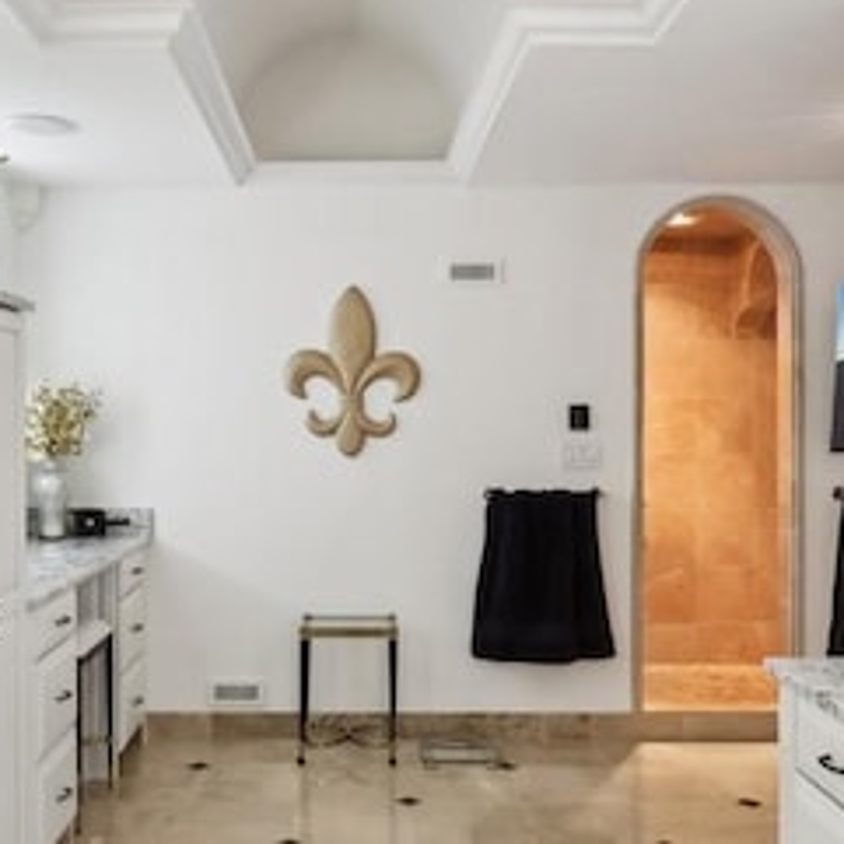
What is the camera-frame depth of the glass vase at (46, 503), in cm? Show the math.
Opposite edges: (48, 458), (48, 540)
True span across the line of sight ≈ 33.7 cm
Span in the image = 540 - 458 = 82 px
Focal length ≈ 1080 px
Distance from the camera = focal length × true span / span in the image = 1080 × 33.7 / 82 = 443.9 cm
